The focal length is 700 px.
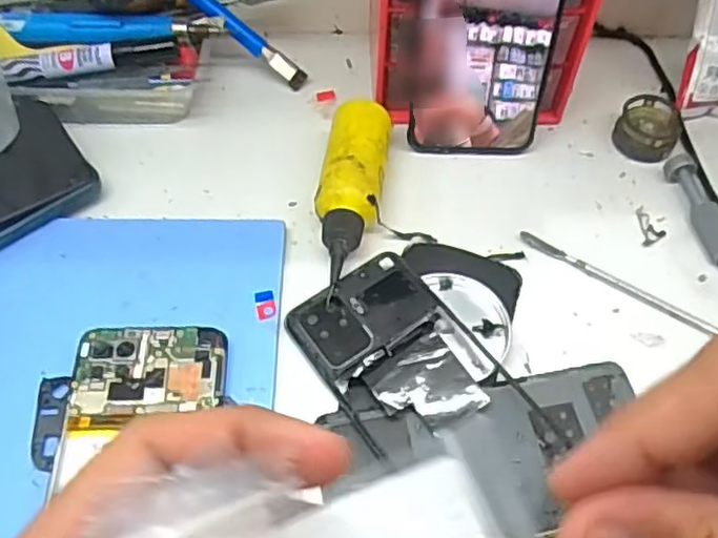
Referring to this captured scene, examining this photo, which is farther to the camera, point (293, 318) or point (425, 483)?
point (293, 318)

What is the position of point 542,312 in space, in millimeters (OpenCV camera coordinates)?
(99, 23, 375)

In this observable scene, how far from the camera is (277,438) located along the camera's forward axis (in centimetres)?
15.7

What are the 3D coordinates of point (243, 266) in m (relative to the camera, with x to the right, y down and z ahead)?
(-0.063, -0.001, 0.382)

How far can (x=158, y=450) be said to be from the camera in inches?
6.09

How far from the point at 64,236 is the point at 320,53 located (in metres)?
0.23

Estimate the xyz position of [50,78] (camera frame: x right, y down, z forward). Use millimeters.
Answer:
(-188, -116, 425)

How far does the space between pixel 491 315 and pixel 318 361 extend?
0.310 feet

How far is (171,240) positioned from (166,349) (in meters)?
0.08

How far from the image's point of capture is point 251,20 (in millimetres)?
513

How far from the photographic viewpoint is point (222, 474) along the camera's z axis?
0.511ft

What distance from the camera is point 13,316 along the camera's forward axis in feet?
1.16

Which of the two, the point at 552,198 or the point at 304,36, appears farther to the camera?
the point at 304,36

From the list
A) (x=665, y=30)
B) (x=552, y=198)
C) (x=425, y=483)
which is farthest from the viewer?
(x=665, y=30)

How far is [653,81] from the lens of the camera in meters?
0.49

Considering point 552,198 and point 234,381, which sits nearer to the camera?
point 234,381

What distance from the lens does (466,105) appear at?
0.42 meters

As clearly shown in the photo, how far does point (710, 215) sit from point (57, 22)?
0.41 m

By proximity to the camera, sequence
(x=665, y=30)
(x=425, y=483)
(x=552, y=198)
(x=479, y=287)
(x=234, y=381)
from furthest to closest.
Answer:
(x=665, y=30) → (x=552, y=198) → (x=479, y=287) → (x=234, y=381) → (x=425, y=483)

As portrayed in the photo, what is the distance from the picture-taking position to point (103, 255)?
38.4 centimetres

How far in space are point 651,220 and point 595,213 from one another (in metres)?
0.03

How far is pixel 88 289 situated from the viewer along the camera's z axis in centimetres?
37.0

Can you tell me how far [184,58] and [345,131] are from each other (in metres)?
0.12
